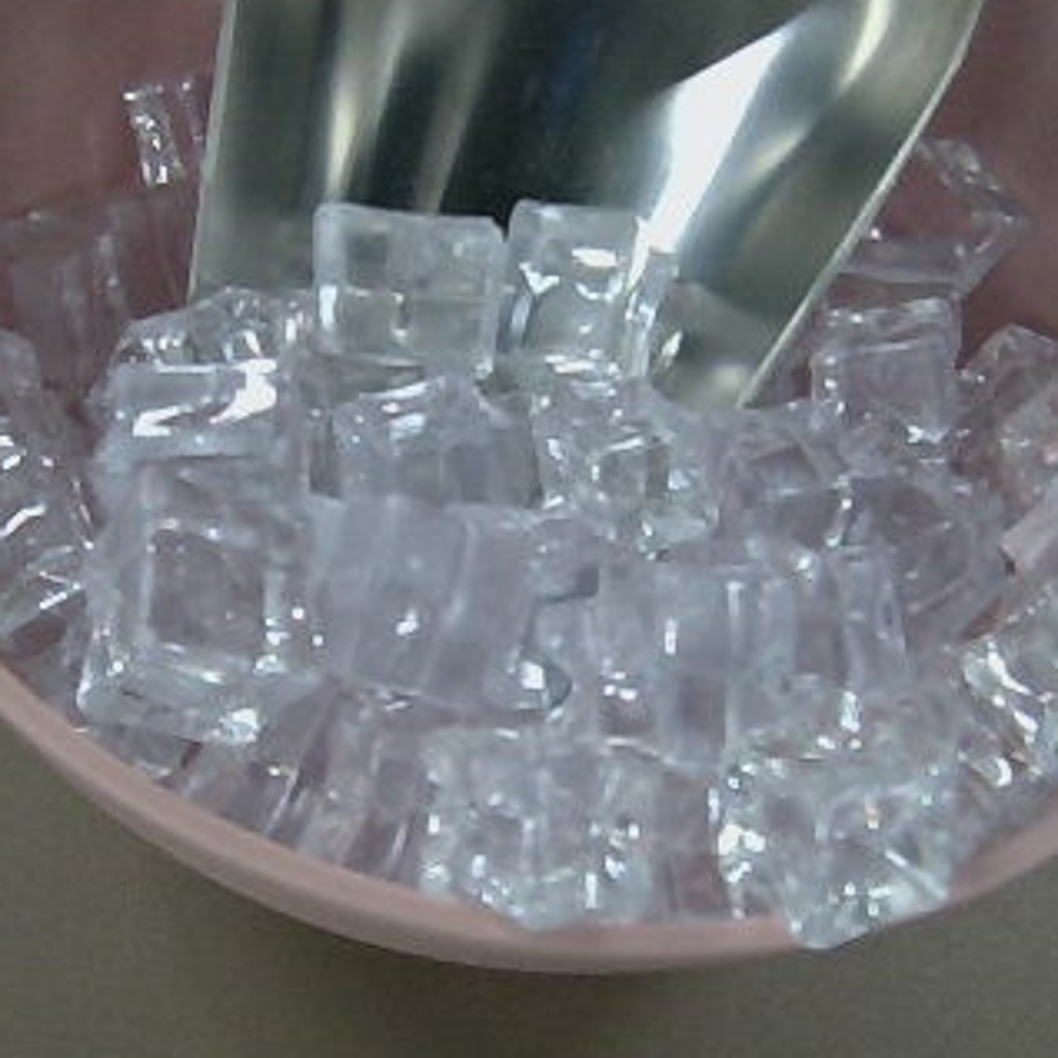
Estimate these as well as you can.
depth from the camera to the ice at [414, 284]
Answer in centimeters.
22
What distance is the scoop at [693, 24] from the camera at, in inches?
9
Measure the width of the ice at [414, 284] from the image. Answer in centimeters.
3
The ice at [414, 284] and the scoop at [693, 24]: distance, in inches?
2
